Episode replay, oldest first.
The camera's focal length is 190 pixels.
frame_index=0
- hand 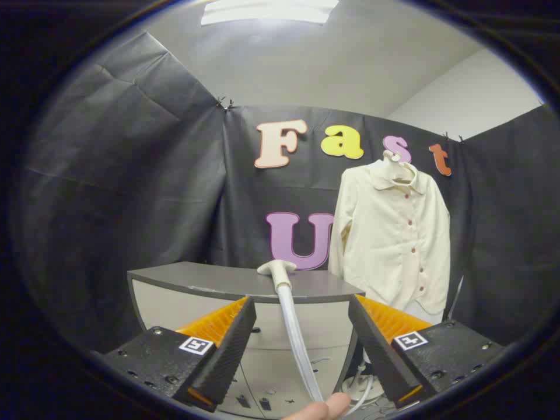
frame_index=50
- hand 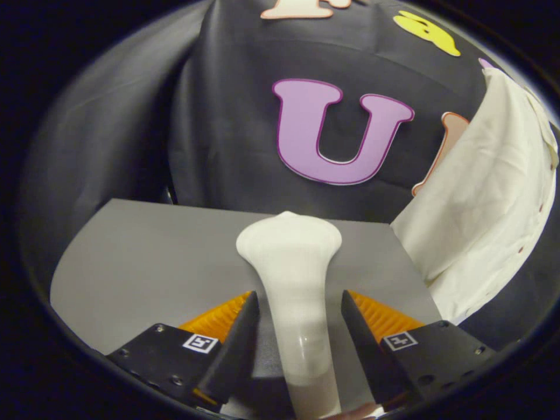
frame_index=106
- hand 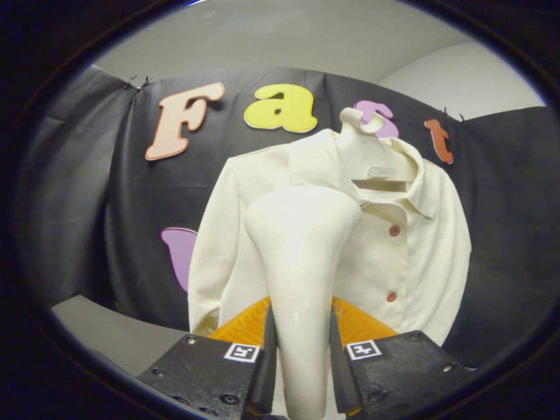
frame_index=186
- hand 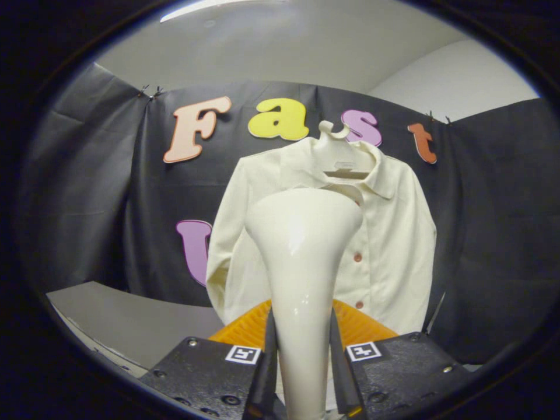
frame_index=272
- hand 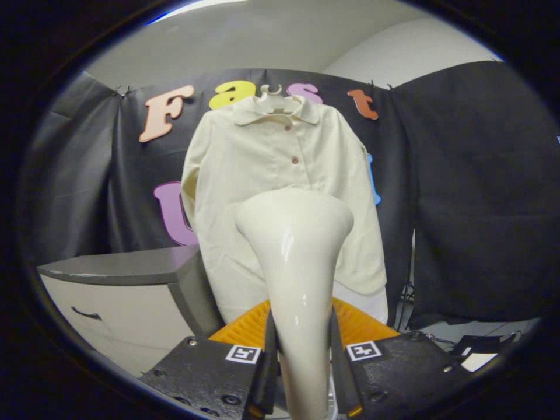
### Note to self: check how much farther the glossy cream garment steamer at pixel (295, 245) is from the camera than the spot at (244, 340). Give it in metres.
0.034 metres

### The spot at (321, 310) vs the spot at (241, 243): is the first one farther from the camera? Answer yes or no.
No

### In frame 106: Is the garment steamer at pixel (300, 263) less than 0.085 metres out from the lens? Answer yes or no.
No

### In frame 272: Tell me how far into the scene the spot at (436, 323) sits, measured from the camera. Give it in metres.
0.683 metres

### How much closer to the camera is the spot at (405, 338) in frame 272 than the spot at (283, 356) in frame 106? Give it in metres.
0.033 metres

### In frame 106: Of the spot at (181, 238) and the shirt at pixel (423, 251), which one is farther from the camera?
The spot at (181, 238)

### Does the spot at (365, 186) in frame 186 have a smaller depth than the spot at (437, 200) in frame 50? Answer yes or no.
No

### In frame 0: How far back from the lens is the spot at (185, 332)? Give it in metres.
0.078 metres

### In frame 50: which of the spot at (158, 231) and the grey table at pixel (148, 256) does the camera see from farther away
The spot at (158, 231)

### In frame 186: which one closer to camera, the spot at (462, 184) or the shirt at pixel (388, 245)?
The shirt at pixel (388, 245)

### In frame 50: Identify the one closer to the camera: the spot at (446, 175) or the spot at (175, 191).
The spot at (446, 175)

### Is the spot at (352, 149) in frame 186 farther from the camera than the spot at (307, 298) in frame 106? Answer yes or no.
Yes

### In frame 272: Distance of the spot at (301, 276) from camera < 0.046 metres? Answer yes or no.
No

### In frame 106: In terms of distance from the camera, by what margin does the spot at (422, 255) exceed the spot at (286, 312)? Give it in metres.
0.093 metres

